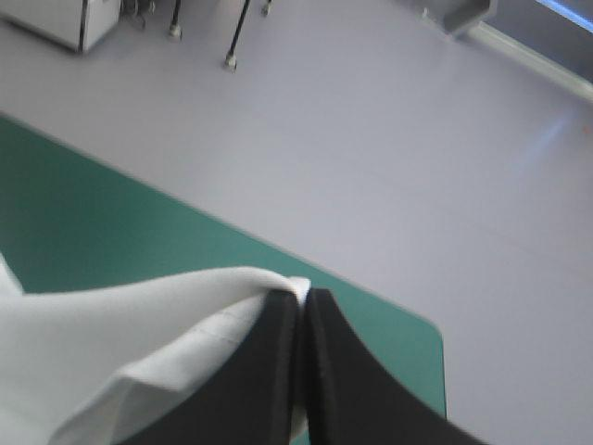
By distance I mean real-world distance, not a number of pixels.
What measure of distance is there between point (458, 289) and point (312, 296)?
216.5cm

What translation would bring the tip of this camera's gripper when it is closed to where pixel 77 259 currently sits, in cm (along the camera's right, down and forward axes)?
(-29.3, 4.6, 49.5)

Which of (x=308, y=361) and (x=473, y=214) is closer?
(x=308, y=361)

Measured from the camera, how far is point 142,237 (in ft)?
2.225

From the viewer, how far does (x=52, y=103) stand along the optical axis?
1.957 metres

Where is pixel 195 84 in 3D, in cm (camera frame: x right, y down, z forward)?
(-53.4, -62.4, 246.2)

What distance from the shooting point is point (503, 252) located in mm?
2461

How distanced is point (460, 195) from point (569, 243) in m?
0.768

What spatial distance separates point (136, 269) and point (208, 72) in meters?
2.126

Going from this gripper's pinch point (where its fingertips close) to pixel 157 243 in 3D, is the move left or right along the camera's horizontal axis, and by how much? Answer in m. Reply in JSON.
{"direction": "left", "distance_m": 0.206}

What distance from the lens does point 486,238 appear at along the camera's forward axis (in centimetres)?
249.2

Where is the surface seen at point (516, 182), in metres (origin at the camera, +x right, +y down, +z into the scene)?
(1.473, -0.126, 3.076)

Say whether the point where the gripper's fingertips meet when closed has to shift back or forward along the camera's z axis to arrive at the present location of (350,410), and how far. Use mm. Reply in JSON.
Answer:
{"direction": "back", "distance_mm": 54}

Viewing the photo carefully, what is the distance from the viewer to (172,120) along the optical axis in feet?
7.163

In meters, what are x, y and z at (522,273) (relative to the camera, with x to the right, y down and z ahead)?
(1.177, 0.374, 2.400)

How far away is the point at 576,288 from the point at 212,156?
205.9 centimetres

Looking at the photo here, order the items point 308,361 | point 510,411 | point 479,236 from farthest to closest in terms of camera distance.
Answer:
point 479,236 → point 510,411 → point 308,361

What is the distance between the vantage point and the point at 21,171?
2.198 feet

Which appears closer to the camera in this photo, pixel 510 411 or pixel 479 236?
pixel 510 411

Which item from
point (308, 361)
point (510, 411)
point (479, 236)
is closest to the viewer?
point (308, 361)

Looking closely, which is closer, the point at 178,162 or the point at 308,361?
the point at 308,361

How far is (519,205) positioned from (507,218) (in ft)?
0.754

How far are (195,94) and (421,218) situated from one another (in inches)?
52.92

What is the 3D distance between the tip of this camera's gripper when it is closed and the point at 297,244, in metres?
1.787

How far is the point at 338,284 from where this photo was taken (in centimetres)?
78.4

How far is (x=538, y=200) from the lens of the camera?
3.027m

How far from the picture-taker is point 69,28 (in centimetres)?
218.8
